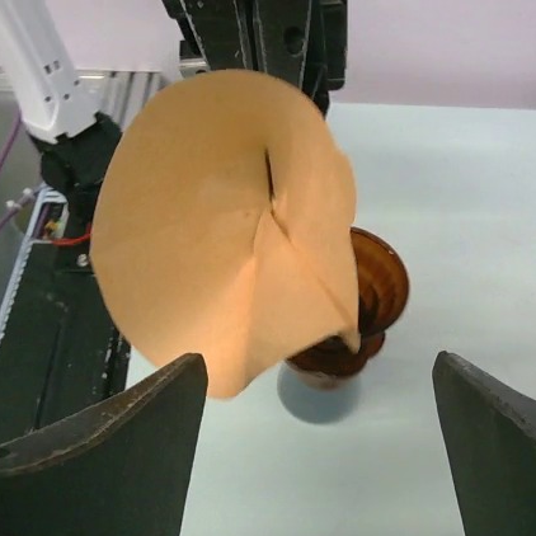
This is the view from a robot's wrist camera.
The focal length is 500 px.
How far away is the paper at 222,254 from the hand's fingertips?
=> Around 70 millimeters, I'd say.
